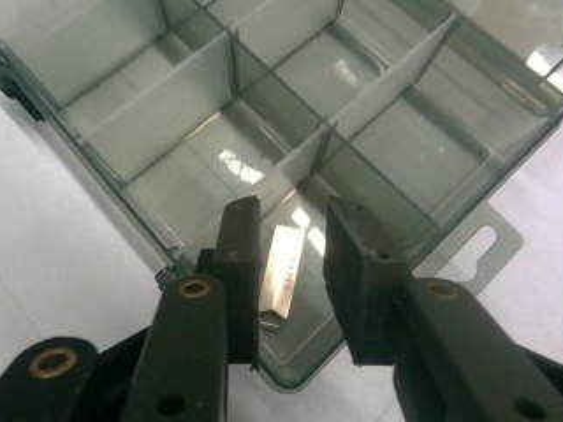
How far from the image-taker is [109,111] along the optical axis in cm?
16.4

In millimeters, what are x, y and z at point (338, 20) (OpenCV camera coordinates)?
(27, -89, 180)

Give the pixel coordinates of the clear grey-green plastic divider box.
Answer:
(150, 113)

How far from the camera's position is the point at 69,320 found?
140 mm

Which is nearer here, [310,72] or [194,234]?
[194,234]

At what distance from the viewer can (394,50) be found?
17.9 centimetres

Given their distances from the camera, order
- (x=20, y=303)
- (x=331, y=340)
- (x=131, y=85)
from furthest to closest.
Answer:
(x=131, y=85) → (x=20, y=303) → (x=331, y=340)

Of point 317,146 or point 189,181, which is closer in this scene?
point 317,146

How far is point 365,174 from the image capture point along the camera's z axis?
12.5 cm

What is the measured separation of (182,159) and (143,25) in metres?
0.061

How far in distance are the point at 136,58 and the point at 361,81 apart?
103 millimetres

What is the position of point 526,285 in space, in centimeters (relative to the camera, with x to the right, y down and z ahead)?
(9.5, 2.9, 15.3)

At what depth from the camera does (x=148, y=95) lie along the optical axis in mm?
122

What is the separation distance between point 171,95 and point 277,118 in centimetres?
4.2

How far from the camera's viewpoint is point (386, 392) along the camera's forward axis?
14.0cm

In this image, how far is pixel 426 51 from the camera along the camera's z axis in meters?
0.141

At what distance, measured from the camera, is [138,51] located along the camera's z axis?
17.0 centimetres

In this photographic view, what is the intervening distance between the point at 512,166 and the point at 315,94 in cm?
8.3
